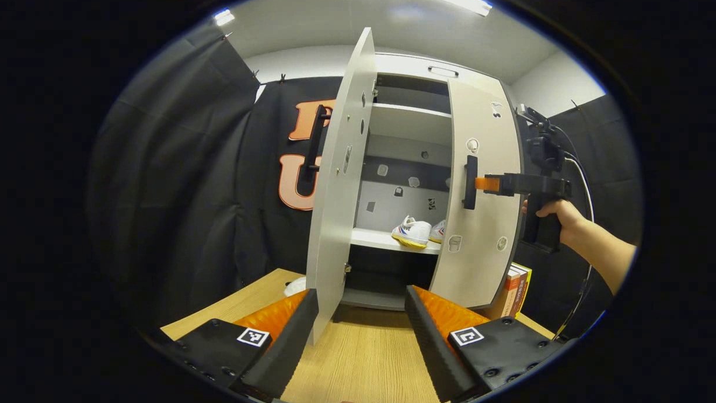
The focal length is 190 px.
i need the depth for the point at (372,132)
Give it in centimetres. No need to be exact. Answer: roughly 71 cm
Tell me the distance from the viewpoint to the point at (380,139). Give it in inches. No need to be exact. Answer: roughly 28 in
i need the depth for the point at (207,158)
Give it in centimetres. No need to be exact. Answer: roughly 63 cm
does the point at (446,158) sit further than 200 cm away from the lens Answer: nope
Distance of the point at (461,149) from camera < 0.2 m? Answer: nope
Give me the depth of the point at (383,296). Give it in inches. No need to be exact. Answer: roughly 20 in
